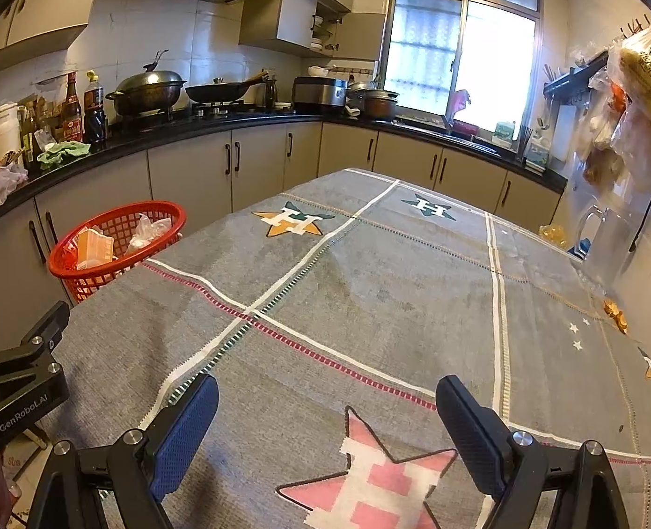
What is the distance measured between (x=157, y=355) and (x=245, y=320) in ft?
0.24

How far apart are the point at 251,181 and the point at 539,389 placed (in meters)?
1.30

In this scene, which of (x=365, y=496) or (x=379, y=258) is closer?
(x=365, y=496)

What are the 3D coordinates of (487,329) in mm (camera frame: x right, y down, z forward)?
(156, 58, 238)

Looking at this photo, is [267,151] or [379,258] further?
[267,151]

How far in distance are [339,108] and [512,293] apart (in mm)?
1695

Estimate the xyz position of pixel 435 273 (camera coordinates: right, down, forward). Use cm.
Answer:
(12.3, 0.8, 30.7)

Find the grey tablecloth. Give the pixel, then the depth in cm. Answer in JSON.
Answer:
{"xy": [379, 277], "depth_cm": 28.5}

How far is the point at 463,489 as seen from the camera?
11.3cm

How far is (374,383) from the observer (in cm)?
17.8

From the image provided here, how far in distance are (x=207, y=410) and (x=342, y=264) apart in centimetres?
22.0

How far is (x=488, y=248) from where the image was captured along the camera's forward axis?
1.292 ft

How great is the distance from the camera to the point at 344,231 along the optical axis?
36.0cm

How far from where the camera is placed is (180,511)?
87mm

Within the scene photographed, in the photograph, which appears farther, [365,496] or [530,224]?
[530,224]

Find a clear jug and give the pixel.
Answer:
(609, 239)

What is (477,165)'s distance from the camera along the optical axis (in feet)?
4.28

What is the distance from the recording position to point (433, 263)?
0.33 m

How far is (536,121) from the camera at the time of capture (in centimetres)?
134.0
